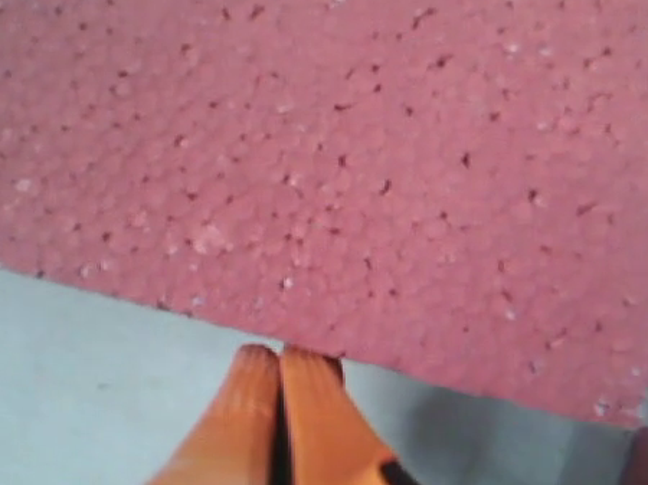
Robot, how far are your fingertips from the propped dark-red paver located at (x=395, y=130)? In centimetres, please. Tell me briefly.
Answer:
It measures 4.8 centimetres.
